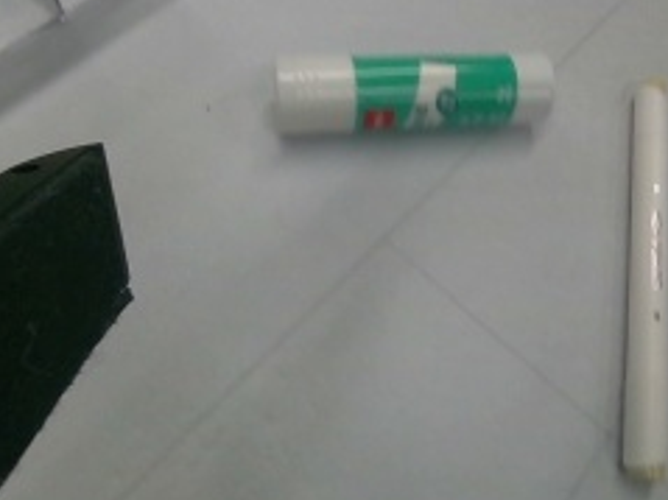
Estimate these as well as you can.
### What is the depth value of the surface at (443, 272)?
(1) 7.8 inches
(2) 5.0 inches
(1) 7.8 inches

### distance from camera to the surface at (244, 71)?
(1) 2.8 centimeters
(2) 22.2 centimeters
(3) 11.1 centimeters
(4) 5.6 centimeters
(2) 22.2 centimeters

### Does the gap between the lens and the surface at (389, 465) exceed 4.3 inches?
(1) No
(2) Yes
(2) Yes

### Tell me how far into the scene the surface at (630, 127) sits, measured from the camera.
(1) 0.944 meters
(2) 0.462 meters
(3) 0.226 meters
(3) 0.226 meters

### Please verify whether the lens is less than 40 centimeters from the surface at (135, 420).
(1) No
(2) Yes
(2) Yes

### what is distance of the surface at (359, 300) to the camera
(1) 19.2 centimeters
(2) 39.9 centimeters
(1) 19.2 centimeters

